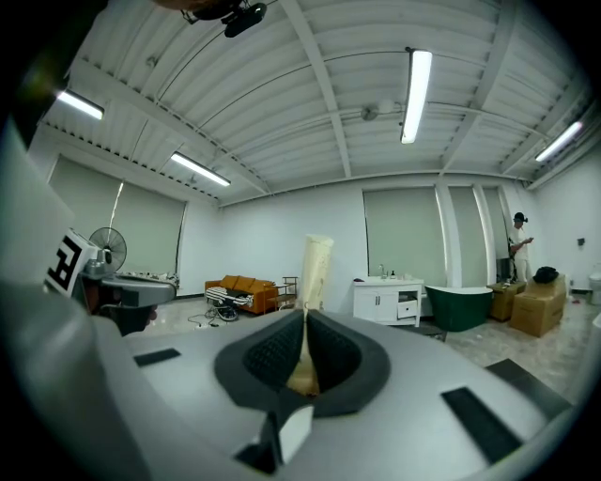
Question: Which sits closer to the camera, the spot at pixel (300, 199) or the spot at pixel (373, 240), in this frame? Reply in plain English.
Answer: Checking the spot at pixel (300, 199) against the spot at pixel (373, 240), the one with less depth is the spot at pixel (373, 240).

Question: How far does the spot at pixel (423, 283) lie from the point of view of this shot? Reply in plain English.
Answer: Along the camera's viewing axis, the spot at pixel (423, 283) is 1.68 meters out.

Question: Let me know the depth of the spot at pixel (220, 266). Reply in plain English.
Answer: Along the camera's viewing axis, the spot at pixel (220, 266) is 3.82 meters out.

